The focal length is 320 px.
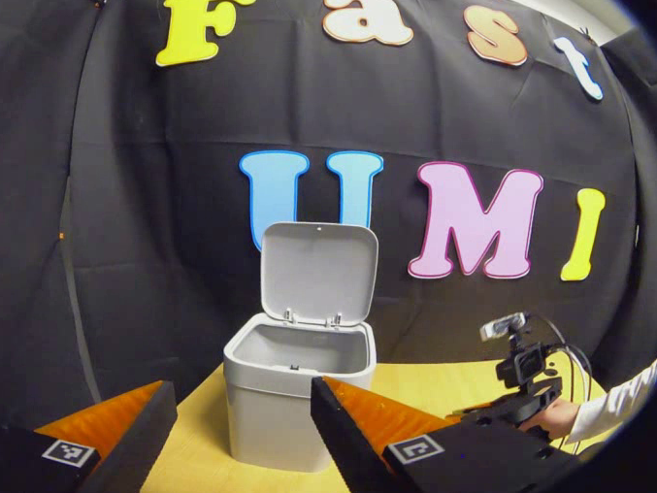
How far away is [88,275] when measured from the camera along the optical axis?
64.4 cm

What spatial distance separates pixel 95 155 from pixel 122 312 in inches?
20.12

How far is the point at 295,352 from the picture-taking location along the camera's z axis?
579 millimetres

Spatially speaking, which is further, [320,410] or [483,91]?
[483,91]

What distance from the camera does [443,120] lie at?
0.673 meters

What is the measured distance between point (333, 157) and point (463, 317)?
23.83 inches

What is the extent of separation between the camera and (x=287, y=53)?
62.9 centimetres

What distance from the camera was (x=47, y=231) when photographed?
1.676 feet

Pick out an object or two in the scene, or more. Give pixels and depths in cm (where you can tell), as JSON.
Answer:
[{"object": "bin", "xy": [292, 399], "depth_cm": 37.5}, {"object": "white sleeve", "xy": [621, 399]}]

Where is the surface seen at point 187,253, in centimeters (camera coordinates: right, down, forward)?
(-36.8, 2.5, 75.8)

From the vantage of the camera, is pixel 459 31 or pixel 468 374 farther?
pixel 468 374

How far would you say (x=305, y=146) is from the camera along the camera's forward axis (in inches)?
27.10

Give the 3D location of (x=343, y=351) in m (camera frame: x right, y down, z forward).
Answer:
(0.037, 0.228, 0.571)

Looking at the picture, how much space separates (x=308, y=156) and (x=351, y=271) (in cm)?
33.9

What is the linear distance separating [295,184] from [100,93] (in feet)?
1.973

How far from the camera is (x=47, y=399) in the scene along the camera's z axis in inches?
18.92

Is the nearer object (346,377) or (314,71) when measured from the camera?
(346,377)

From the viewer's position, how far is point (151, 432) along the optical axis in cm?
9.0
